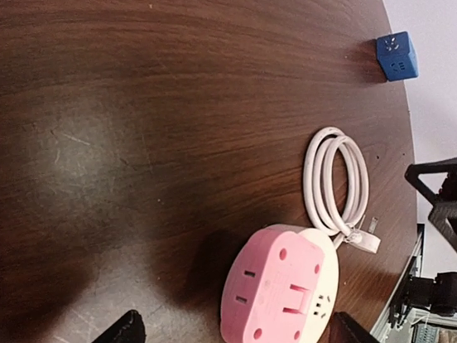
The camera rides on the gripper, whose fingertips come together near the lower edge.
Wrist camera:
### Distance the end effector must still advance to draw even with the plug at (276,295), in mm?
approx. 29 mm

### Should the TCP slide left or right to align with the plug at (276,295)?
right

